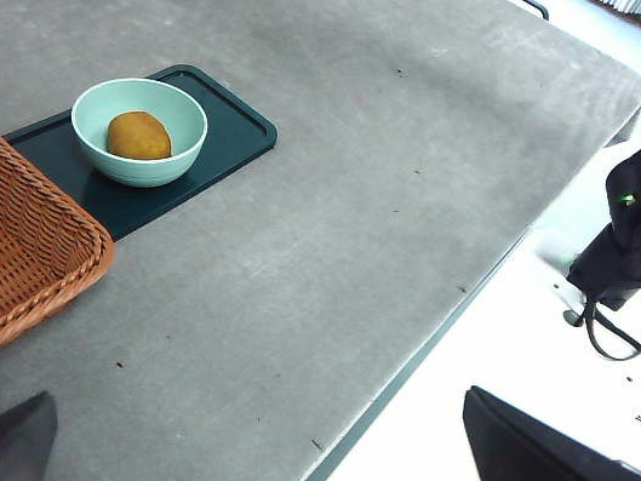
To point right at the yellowish fruit @ [138, 133], I need to shift 114 mm left and 14 mm up.
The distance from the camera to the yellowish fruit @ [138, 133] comes out to 500 mm.
